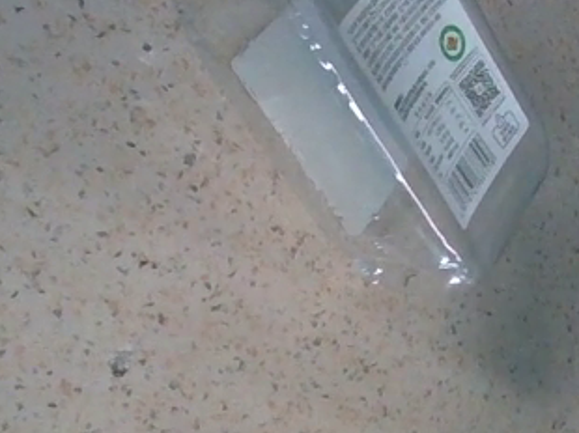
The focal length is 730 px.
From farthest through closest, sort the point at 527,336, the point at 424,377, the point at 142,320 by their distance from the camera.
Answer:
the point at 527,336, the point at 424,377, the point at 142,320

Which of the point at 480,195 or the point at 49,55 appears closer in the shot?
the point at 49,55

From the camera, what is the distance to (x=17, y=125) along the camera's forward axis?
0.21 m

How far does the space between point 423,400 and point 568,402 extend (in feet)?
0.40

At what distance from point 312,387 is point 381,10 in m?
0.14

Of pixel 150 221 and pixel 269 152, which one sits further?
pixel 269 152

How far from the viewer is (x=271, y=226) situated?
0.27 m

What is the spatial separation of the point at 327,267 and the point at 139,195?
3.35 inches

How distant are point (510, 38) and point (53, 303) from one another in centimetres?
27.6

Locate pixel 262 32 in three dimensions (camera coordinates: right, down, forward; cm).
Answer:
(-0.9, -5.7, 23.0)

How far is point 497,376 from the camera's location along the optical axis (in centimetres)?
34.9

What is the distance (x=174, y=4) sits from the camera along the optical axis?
247 millimetres

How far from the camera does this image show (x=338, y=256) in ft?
0.94

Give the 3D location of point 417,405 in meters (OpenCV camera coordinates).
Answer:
(0.054, 0.081, 0.310)

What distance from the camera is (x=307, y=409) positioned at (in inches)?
10.63

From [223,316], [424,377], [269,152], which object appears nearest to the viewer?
[223,316]

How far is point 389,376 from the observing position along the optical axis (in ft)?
0.99

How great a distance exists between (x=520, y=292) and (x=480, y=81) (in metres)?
0.14

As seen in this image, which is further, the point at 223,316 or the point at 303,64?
the point at 223,316

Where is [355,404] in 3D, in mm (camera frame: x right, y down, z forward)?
(26, 74, 286)

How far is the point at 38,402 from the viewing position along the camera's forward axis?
20.4cm

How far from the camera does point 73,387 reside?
21.1cm

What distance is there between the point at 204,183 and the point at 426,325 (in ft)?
0.42
